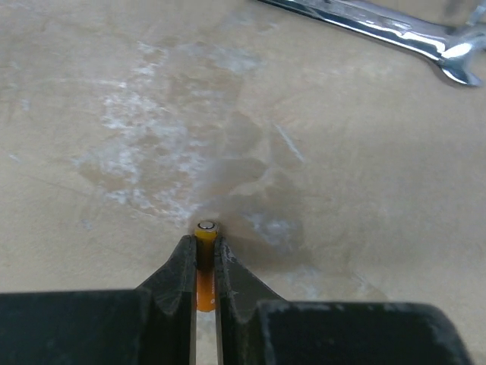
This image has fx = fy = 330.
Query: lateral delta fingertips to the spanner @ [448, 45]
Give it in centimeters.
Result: Right: 8.5 cm
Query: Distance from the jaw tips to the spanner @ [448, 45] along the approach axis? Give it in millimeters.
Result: Around 32 mm
